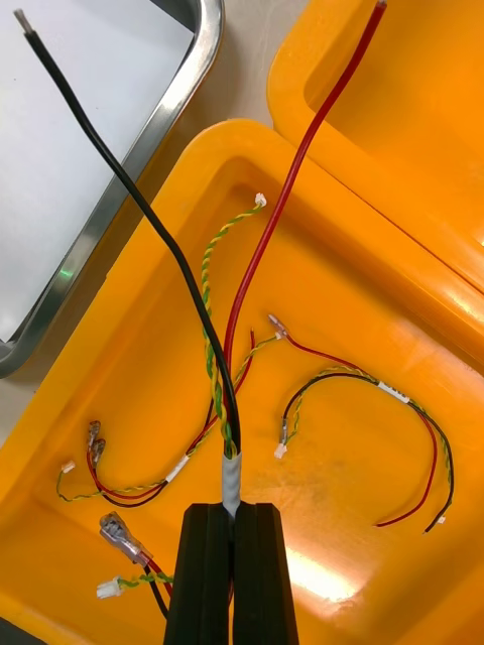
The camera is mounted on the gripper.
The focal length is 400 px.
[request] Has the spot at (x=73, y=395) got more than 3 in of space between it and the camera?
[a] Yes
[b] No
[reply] [a]
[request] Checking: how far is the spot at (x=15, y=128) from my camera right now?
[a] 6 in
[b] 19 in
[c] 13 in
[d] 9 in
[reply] [d]
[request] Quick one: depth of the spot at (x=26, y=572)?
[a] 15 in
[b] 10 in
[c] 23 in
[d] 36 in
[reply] [b]
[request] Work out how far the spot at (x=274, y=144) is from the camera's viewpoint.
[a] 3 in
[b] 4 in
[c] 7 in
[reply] [c]
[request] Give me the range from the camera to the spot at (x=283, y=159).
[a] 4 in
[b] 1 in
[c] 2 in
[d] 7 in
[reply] [d]
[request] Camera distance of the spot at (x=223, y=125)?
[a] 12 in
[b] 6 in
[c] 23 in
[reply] [b]
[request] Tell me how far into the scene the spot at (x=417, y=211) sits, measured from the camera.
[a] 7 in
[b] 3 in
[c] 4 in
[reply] [a]
